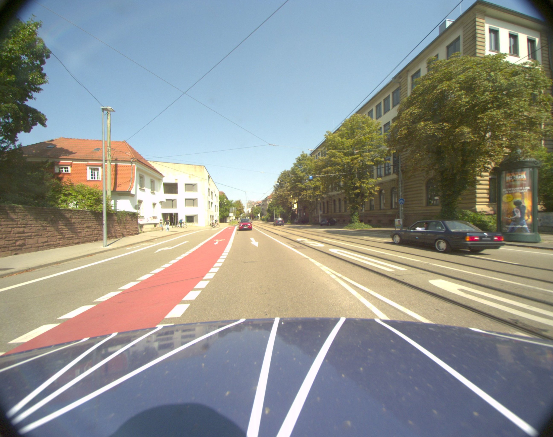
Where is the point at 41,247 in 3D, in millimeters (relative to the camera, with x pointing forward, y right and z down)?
(10446, -12678, 1429)

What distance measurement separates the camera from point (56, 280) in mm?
6182

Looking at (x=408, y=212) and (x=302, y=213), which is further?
(x=302, y=213)

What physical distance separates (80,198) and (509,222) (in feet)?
88.2

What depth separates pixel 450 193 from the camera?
1357 cm

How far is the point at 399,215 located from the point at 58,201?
32660 mm

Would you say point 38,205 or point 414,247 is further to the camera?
point 38,205

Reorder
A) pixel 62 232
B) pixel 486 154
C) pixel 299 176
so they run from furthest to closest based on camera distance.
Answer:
pixel 299 176 > pixel 486 154 > pixel 62 232

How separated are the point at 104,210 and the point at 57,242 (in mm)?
3879

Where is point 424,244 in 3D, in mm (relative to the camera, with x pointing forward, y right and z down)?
(8710, 6593, 1056)

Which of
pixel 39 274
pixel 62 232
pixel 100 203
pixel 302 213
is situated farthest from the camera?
pixel 302 213

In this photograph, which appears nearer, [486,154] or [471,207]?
[486,154]

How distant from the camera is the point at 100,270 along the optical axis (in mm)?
7291

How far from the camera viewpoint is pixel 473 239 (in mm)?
6726

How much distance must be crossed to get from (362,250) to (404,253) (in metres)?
1.68

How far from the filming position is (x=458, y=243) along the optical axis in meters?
7.19

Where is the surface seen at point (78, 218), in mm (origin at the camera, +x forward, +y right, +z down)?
(12830, -13168, -141)

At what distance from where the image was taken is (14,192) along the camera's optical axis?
999 centimetres

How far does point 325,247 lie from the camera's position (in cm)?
1052

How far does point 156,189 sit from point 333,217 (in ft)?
110

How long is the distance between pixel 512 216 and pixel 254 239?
15606mm

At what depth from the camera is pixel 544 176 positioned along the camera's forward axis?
15.0 meters

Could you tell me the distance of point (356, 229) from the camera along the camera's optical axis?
23.7 metres
